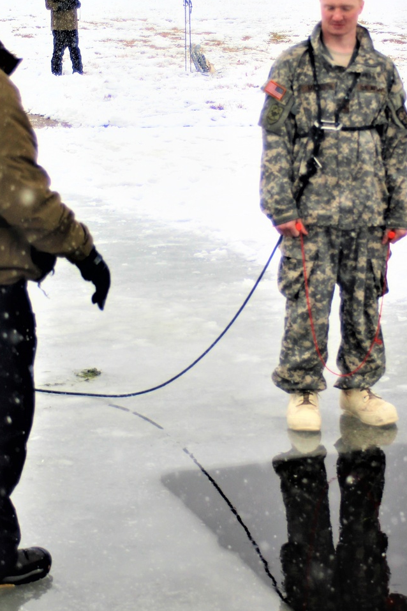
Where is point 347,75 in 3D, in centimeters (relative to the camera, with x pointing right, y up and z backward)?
(55, 87, -388)

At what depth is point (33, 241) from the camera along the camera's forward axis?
2662 mm

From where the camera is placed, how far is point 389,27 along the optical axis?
2442 cm

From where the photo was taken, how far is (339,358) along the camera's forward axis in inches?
168

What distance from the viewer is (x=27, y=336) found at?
2.83 metres

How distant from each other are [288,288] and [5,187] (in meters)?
1.73

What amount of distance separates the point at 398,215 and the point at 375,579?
59.5 inches

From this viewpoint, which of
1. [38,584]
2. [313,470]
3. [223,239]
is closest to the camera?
[38,584]

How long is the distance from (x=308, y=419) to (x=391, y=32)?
21.3 metres

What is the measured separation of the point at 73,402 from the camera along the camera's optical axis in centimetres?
448

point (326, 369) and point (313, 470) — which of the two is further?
point (326, 369)

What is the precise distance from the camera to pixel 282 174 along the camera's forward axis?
3.91 metres

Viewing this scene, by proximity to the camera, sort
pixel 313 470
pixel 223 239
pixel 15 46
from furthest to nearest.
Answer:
pixel 15 46, pixel 223 239, pixel 313 470

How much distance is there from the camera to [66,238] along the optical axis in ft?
8.80

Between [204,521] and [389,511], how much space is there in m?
0.62

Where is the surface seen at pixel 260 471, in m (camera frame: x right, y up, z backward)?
(0.21, -0.61, -3.79)

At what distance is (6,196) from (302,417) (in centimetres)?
194

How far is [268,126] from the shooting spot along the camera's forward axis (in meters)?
3.89

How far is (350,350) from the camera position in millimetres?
4216

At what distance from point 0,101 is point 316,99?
1650 mm

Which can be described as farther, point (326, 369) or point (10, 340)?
point (326, 369)

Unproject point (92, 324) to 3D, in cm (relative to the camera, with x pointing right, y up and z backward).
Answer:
(-62, -10, -571)

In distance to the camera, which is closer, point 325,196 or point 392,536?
point 392,536
